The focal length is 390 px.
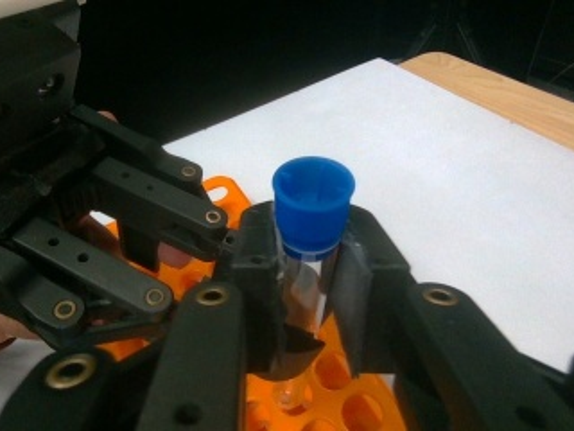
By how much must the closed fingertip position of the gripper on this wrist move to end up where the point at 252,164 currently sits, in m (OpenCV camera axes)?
(-0.038, -0.058, 0.281)

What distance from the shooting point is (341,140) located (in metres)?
0.40

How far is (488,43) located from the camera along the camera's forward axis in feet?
4.50

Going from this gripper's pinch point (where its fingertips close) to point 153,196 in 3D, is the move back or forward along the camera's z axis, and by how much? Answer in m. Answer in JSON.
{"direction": "forward", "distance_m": 0.027}

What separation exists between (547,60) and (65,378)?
160.2 cm

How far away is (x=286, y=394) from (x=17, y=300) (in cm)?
11.7

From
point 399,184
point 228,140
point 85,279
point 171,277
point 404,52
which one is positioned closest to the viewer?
point 85,279

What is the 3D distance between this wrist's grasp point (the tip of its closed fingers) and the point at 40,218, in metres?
0.08

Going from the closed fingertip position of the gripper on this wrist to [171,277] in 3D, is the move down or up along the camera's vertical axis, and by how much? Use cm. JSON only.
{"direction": "down", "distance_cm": 3.3}

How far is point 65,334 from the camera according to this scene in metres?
0.10

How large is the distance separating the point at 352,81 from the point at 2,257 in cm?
44.7

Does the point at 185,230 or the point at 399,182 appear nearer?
the point at 185,230

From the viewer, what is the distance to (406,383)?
0.07 m

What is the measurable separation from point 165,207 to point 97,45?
75.1 cm

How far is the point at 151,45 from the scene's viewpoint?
81.1 cm

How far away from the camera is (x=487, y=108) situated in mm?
441

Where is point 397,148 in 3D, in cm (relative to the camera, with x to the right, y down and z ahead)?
(10.5, -6.5, 38.1)

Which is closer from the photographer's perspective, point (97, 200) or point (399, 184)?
point (97, 200)

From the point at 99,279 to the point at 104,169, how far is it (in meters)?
0.05

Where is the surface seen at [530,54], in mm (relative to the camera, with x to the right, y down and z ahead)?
(795, -527, 1316)

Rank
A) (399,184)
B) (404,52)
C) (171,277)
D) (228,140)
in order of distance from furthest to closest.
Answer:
(404,52)
(228,140)
(399,184)
(171,277)

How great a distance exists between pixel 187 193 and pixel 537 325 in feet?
0.74

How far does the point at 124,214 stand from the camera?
0.484ft

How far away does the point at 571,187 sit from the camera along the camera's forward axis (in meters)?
0.32

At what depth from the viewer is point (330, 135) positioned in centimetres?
40.9

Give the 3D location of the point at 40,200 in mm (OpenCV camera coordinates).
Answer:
(-81, -5, 123)

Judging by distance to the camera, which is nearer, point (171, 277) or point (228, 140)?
point (171, 277)
